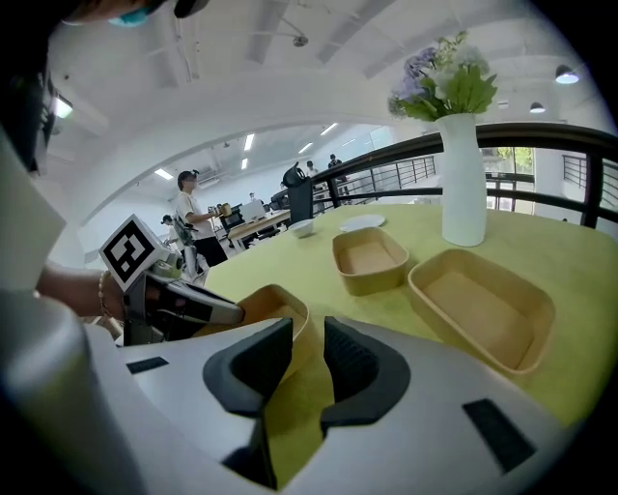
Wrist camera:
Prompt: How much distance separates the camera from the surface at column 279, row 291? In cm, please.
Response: 20.8 cm

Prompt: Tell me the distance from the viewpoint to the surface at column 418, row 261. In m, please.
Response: 0.226 m

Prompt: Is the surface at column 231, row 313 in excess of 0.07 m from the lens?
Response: yes

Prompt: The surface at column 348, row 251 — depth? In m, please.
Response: 0.327 m

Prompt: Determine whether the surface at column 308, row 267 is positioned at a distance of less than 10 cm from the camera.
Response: no

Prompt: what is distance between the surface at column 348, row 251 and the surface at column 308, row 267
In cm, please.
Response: 9.9 cm

